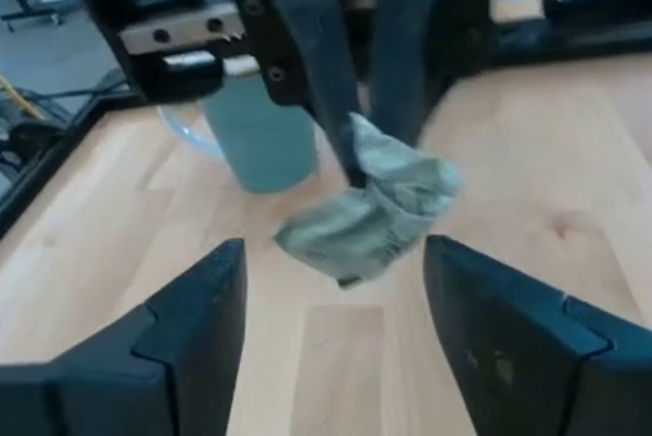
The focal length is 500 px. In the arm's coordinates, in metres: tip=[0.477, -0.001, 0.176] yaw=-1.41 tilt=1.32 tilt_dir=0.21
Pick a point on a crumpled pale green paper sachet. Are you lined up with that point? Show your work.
Crumpled pale green paper sachet: pixel (382, 204)
Spot straight below the gripper: (332, 252)
Error right in the image ≈ 0.012 m
Error up in the image ≈ -0.001 m
Image right, in the arm's axes = (cos(yaw), sin(yaw)) = (cos(-1.41), sin(-1.41)) = (0.160, -0.987)
Image up, in the arm's axes = (-sin(yaw), cos(yaw)) = (0.987, 0.160)
Move = error right × image right + error up × image up = 0.012 × (0.160, -0.987) + (-0.001) × (0.987, 0.160) = (0.001, -0.012) m
Goal = tip + move = (0.477, -0.001) + (0.001, -0.012) = (0.478, -0.013) m
Length of the move = √(0.001² + (-0.012)²) = 0.012 m
Lined up (within 0.02 m)? 0.012 < 0.02, so yes
